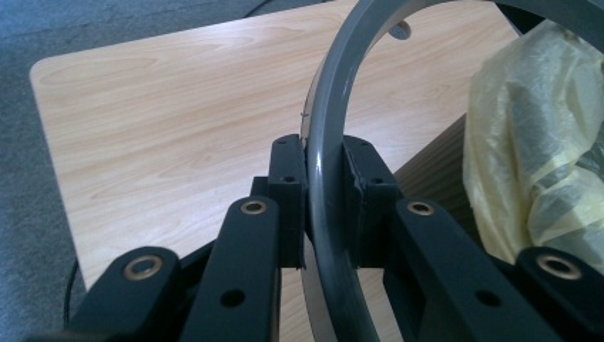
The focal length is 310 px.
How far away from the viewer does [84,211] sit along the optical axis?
34.6 centimetres

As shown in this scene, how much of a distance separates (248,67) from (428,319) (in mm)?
445

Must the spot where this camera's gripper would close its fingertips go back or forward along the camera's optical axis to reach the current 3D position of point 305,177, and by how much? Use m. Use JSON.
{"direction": "back", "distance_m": 0.019}

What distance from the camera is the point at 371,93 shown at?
1.582 feet

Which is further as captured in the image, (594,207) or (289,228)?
(594,207)

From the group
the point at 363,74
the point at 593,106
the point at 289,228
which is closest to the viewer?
the point at 289,228

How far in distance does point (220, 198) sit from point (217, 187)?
0.015 m

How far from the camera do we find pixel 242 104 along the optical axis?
43.1 centimetres

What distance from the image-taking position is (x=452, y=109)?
50.5cm

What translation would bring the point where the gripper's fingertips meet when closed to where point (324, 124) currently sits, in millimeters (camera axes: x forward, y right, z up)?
(-6, 3, 11)

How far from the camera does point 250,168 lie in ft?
1.321

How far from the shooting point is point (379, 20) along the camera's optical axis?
121mm

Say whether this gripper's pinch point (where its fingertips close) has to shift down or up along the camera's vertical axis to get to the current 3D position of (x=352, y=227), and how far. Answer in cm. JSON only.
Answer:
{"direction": "down", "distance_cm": 2.1}

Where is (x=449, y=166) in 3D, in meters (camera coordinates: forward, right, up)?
(0.273, 0.131, 0.005)

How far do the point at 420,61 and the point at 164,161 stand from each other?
437 millimetres

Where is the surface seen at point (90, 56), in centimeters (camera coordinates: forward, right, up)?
(40.9, -28.2, 15.4)

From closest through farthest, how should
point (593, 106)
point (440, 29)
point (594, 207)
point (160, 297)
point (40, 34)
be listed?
point (160, 297), point (594, 207), point (593, 106), point (440, 29), point (40, 34)

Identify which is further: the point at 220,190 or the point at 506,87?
the point at 220,190

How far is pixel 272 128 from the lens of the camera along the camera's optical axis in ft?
1.404

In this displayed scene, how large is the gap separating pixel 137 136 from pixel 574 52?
420 millimetres

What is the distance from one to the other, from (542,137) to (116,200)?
1.304 ft

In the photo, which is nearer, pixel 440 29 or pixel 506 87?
pixel 506 87

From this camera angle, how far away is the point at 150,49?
0.431 metres

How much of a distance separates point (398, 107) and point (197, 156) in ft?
1.013

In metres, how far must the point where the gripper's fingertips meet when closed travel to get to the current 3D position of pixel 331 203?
0.020

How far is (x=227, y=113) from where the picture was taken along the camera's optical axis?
422 mm

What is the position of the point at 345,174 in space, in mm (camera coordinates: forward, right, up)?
(96, 14, -1)
